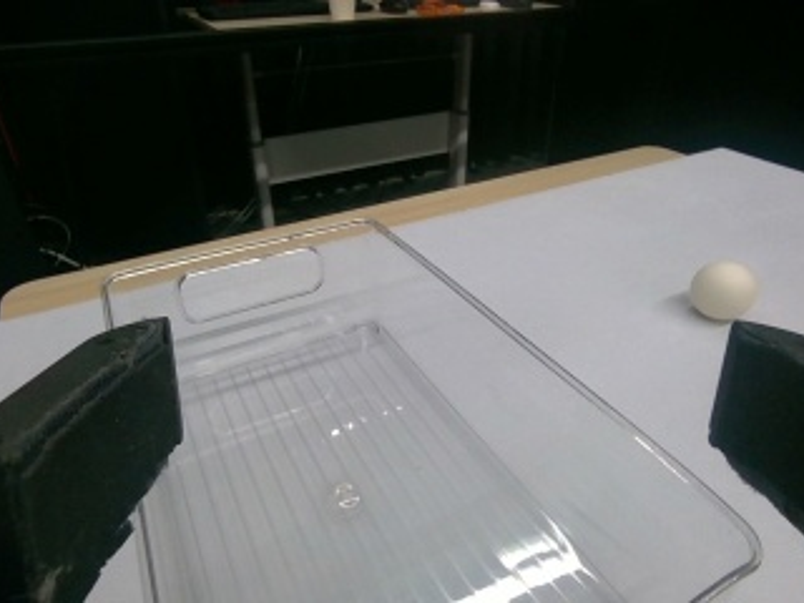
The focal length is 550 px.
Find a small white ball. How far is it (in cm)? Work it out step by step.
Position in the image: (724, 287)
Edges: (723, 262), (723, 320)
Span in pixels = 320 - 262 = 58 px
Physical span: about 3.9 cm
Depth = focal length * physical span / span in pixels = 550 * 3.9 / 58 = 37.0 cm
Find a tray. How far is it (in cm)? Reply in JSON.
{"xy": [405, 468], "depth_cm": 27.7}
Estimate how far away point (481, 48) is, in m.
2.154
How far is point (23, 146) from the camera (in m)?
1.362
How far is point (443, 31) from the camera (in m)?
1.286
